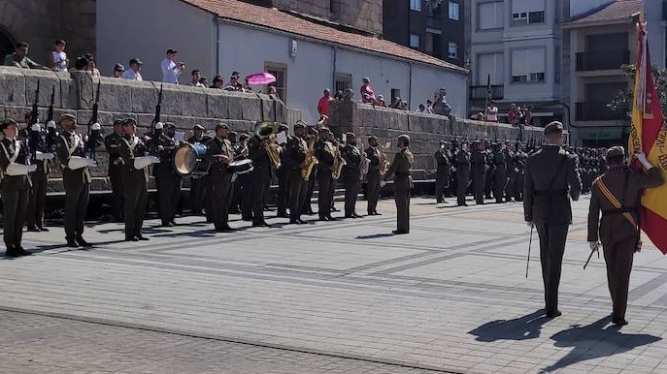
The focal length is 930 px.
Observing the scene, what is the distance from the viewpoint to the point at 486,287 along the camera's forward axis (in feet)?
34.1

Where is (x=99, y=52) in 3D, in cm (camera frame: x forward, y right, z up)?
(2650, -643, 373)

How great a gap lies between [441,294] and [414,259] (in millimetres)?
2893

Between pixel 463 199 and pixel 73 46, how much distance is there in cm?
1117

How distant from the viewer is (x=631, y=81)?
47096 mm

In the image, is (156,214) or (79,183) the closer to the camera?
(79,183)

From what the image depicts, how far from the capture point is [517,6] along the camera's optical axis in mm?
54483

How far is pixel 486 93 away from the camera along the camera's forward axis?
55837 mm

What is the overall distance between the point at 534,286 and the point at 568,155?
83.2 inches

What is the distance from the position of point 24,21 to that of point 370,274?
1643 cm

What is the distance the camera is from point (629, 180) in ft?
28.2

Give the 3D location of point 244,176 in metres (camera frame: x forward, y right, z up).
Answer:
(17.78, -1.66, 0.20)

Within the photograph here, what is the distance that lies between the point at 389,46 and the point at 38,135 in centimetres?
2528

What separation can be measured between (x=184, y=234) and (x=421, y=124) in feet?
47.4

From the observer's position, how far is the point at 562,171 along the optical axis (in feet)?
29.3

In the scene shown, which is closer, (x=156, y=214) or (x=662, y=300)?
(x=662, y=300)

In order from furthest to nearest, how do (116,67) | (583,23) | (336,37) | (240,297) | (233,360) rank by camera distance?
(583,23)
(336,37)
(116,67)
(240,297)
(233,360)

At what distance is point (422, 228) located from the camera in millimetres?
17687

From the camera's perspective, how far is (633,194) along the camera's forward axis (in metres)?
8.56

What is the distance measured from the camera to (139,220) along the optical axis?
14213mm

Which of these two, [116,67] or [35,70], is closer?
[35,70]

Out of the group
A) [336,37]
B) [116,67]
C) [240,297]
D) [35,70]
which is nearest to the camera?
[240,297]

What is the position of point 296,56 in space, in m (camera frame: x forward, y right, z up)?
(28.88, -1.11, 4.02)
